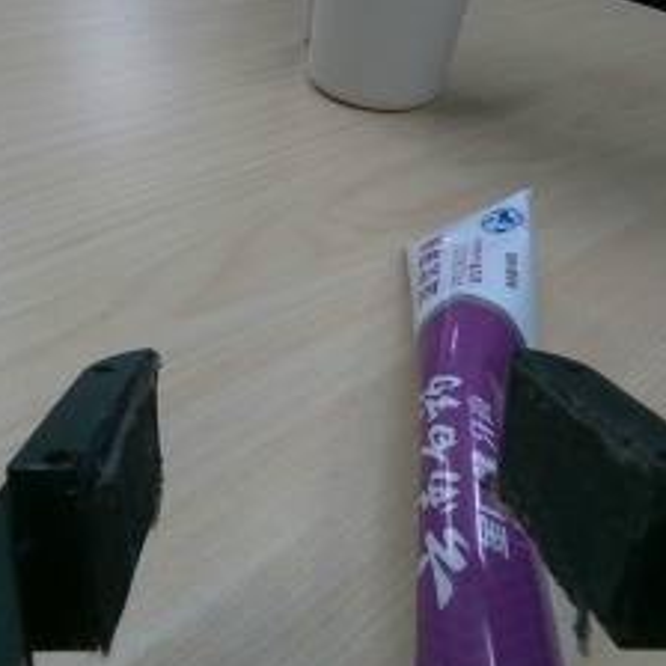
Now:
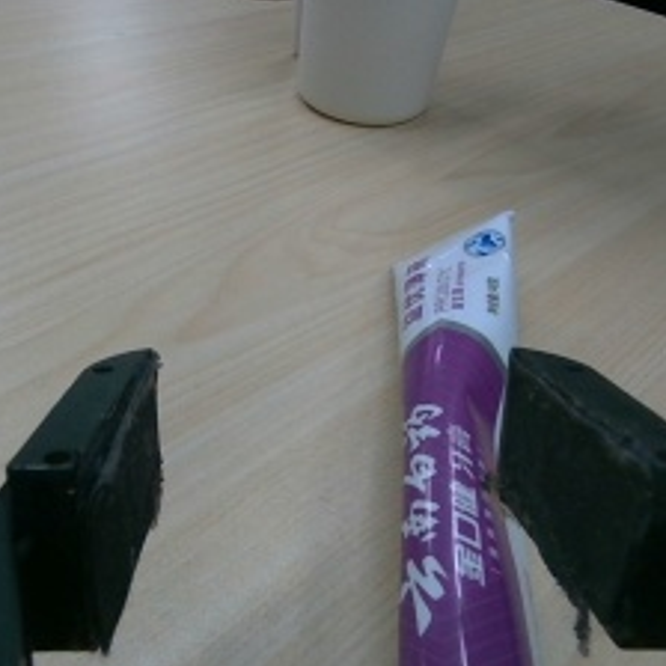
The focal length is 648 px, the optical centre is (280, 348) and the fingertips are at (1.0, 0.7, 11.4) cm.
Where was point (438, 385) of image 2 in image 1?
[456, 356]
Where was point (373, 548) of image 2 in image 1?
[386, 525]
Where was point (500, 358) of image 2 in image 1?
[520, 332]
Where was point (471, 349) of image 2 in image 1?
[490, 321]
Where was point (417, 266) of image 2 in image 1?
[432, 243]
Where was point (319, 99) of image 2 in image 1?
[330, 84]
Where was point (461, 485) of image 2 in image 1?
[482, 455]
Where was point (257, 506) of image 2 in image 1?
[264, 481]
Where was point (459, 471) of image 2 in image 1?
[480, 441]
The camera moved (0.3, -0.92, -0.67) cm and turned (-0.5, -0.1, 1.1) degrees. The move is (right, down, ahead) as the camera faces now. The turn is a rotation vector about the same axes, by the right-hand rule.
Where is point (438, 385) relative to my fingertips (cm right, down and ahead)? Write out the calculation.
Same point in image 1: (456, 356)
Lens distortion: small
With the camera's turn undone = (456, 356) rotated by (0.5, 0.1, -1.1) degrees = (457, 347)
Parallax in y = 347 - 385 = -38 px
Pixels from centre = 347 - 348 = -1 px
Depth = (focal length * move down - pixels from centre * move ahead) / parallax = (648 * (-0.92) - (-1) * (-0.67)) / (-38) = (-596.16 - 0.67) / (-38) = -596.83 / (-38) = 15.7 cm
Right of the camera = (x - centre x) * depth / focal length = (438 - 280) * 15.7 / 648 = 3.8 cm
Down from the camera = (y - centre y) * depth / focal length = (385 - 348) * 15.7 / 648 = 0.9 cm
Offset = (right, down, depth) - fingertips = (3.8, 0.9, 15.7) - (1.0, 0.7, 11.4) = (2.8, 0.2, 4.3) cm
Would the fingertips close on that exact spot? no
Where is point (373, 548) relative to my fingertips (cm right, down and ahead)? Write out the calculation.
Same point in image 1: (386, 525)
Lens distortion: small
With the camera's turn undone = (386, 525) rotated by (0.5, 0.1, -1.1) degrees = (390, 517)
Parallax in y = 517 - 548 = -31 px
Pixels from centre = 517 - 348 = 169 px
Depth = (focal length * move down - pixels from centre * move ahead) / parallax = (648 * (-0.92) - 169 * (-0.67)) / (-31) = (-596.16 - (-113.23)) / (-31) = -482.93 / (-31) = 15.6 cm
Right of the camera = (x - centre x) * depth / focal length = (373 - 280) * 15.6 / 648 = 2.2 cm
Down from the camera = (y - centre y) * depth / focal length = (548 - 348) * 15.6 / 648 = 4.8 cm
Offset = (right, down, depth) - fingertips = (2.2, 4.8, 15.6) - (1.0, 0.7, 11.4) = (1.2, 4.1, 4.2) cm
Would the fingertips close on that exact spot? no
